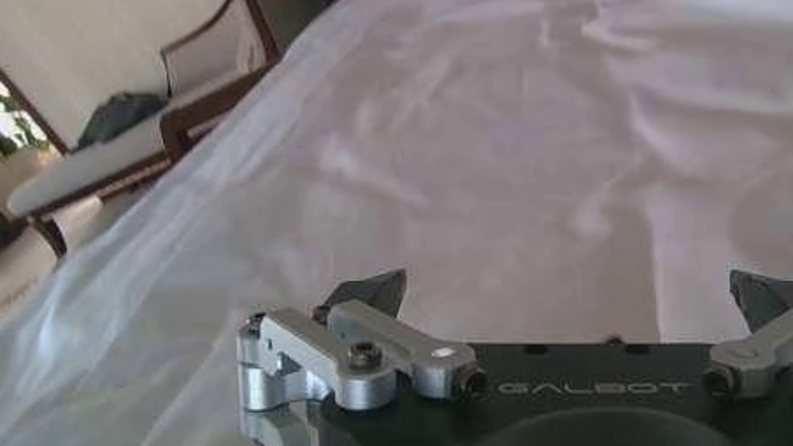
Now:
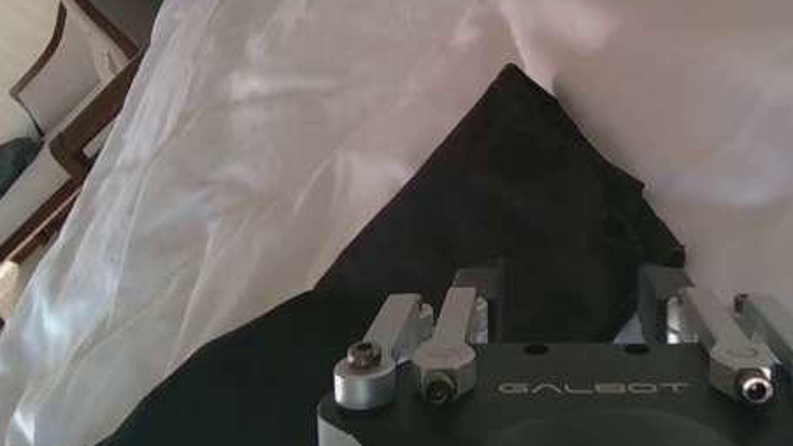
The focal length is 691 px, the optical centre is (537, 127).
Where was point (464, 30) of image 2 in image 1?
[591, 214]
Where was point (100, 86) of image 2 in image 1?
[233, 75]
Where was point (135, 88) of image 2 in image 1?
[249, 99]
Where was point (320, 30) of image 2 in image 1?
[433, 133]
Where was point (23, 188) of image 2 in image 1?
[132, 139]
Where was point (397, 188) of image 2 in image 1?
hidden
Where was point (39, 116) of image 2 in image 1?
[175, 79]
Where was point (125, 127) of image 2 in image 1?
[221, 136]
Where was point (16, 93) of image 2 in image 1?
[164, 53]
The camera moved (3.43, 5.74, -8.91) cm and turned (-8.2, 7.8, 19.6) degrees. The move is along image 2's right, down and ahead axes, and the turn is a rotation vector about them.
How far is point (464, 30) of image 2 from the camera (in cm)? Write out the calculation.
Match in image 1: (591, 214)
Lens distortion: small
Corrected for the turn = (591, 214) rotated by (8.2, -7.8, -19.6) degrees = (507, 109)
Shift in y = 109 - 30 = 79 px
Pixels from centre = 109 - 127 = -18 px
Depth = (focal length * move down - pixels from centre * move ahead) / shift = (691 * 5.74 - (-18) * (-8.91)) / 79 = (3966.34 - 160.38) / 79 = 3805.96 / 79 = 48.2 cm
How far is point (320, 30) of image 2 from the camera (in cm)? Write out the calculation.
Match in image 1: (433, 133)
Lens distortion: small
Corrected for the turn = (433, 133) rotated by (8.2, -7.8, -19.6) degrees = (326, 86)
Shift in y = 86 - 30 = 56 px
Pixels from centre = 86 - 127 = -41 px
Depth = (focal length * move down - pixels from centre * move ahead) / shift = (691 * 5.74 - (-41) * (-8.91)) / 56 = (3966.34 - 365.31) / 56 = 3601.03 / 56 = 64.3 cm
